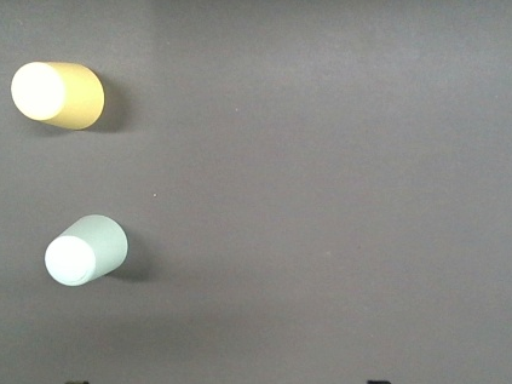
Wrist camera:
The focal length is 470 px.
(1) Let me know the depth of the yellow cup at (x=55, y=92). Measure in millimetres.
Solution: I'd say 469 millimetres.
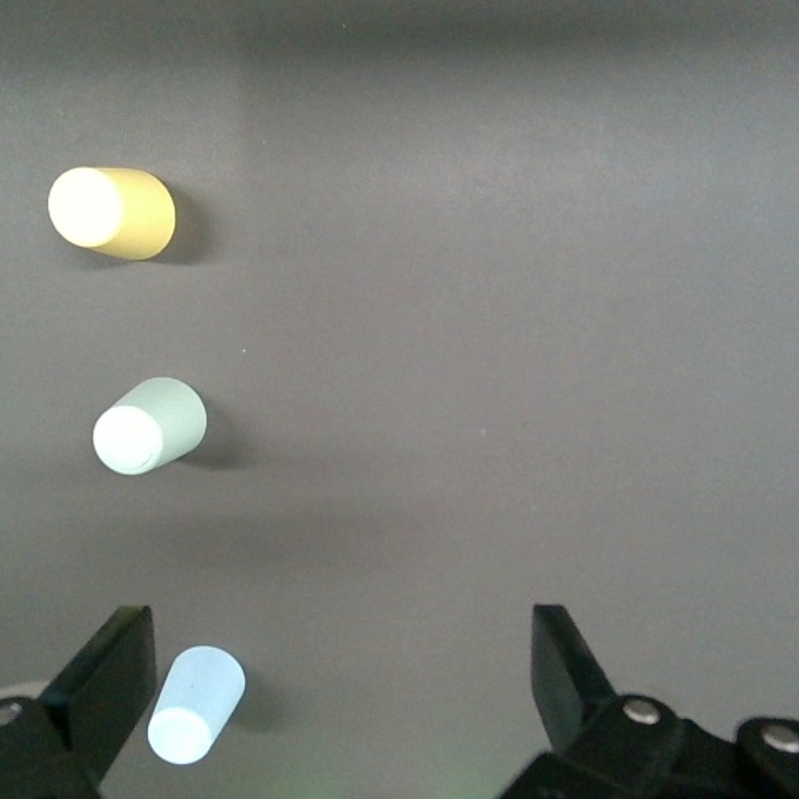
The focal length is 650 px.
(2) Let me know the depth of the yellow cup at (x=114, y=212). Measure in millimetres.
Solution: I'd say 471 millimetres.
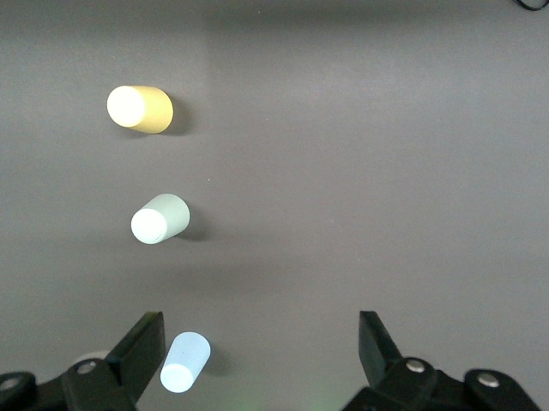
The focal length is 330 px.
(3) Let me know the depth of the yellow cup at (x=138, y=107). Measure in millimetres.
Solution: I'd say 468 millimetres.
